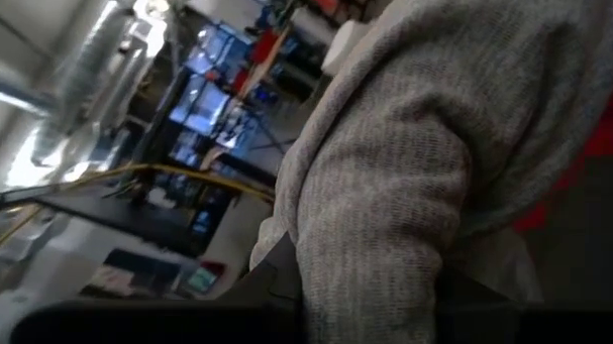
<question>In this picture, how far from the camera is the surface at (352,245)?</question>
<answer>Maybe 0.067 meters.</answer>
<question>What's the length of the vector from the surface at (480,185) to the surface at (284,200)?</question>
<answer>Straight line: 0.057 meters.</answer>
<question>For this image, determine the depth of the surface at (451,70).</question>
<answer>Maybe 0.081 meters.</answer>
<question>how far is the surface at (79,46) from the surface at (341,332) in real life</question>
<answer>roughly 4.082 meters</answer>
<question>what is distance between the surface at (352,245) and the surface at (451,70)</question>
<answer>Straight line: 0.050 meters.</answer>
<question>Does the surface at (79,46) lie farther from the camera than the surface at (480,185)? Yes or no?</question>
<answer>Yes.</answer>
